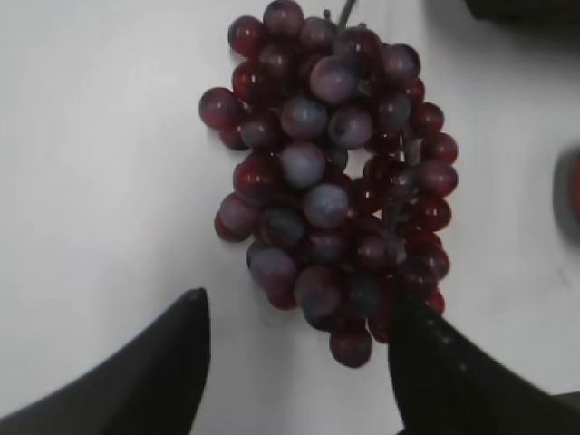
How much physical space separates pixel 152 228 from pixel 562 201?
0.22 metres

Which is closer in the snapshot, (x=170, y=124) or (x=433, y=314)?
(x=433, y=314)

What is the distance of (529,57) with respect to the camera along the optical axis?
24.6 centimetres

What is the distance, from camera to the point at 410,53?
17.9 centimetres

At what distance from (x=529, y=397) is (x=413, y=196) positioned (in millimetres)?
128

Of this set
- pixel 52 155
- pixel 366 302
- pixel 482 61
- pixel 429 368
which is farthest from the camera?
pixel 482 61

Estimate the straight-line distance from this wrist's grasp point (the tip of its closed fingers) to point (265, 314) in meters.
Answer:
0.11

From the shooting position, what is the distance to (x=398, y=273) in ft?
0.60

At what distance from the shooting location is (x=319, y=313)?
0.569 ft

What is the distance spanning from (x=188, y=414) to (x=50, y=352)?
0.403ft

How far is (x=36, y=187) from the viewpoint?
0.20 m

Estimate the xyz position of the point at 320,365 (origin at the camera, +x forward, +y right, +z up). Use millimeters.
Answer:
(232, 16, -85)

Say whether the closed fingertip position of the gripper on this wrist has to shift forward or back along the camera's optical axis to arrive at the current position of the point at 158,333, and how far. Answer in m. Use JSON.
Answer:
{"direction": "back", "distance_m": 0.027}

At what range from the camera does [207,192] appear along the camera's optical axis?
216 mm

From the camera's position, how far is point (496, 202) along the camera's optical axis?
24.6 cm

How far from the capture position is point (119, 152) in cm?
20.7

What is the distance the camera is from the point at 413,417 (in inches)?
4.47

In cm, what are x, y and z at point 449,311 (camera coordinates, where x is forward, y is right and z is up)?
(24.4, 8.7, -5.9)

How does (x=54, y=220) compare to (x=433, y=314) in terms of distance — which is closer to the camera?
(x=433, y=314)

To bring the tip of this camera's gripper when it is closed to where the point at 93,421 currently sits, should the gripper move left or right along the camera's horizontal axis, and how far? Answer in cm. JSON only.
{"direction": "left", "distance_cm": 3.0}

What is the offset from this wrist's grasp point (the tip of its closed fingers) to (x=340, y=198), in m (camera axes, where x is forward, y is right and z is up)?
(0.054, 0.017, 0.033)

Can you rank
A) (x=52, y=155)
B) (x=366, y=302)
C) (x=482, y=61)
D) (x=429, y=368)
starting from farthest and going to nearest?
(x=482, y=61) → (x=52, y=155) → (x=366, y=302) → (x=429, y=368)

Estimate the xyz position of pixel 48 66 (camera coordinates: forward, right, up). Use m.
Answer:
(0.200, -0.107, 0.060)

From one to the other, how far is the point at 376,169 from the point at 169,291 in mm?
114

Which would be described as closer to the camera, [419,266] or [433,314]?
[433,314]

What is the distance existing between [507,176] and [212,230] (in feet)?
0.53

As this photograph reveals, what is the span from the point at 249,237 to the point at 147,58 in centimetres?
9.7
